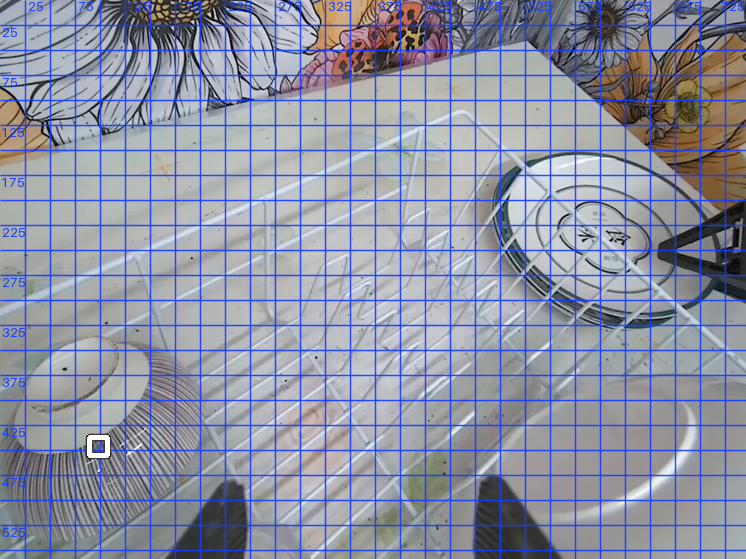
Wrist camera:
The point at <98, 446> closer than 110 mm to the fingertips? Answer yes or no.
no

